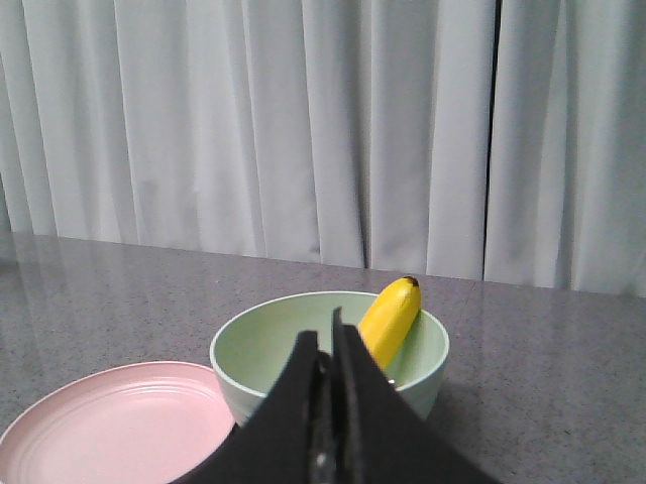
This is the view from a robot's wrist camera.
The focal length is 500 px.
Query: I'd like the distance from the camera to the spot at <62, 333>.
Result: The camera is 0.677 m from the spot at <62, 333>.
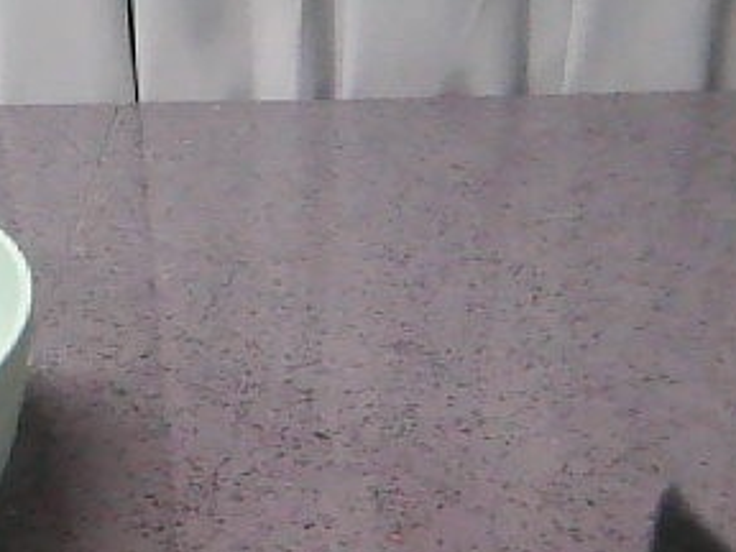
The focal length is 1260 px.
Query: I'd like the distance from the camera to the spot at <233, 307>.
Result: The camera is 0.564 m from the spot at <233, 307>.
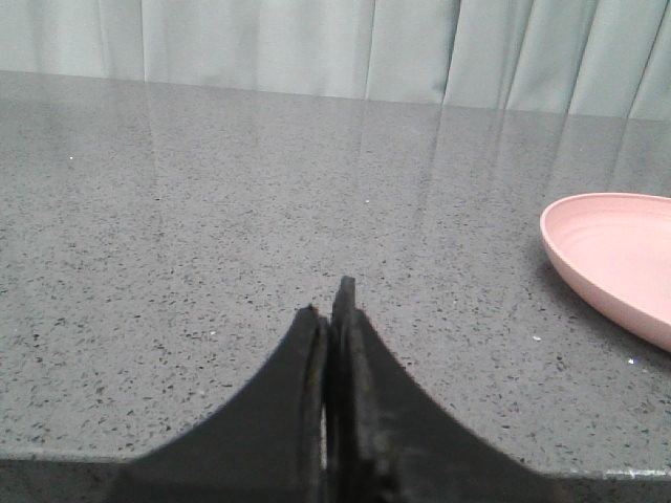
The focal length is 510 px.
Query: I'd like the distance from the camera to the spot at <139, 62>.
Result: The camera is 0.739 m from the spot at <139, 62>.
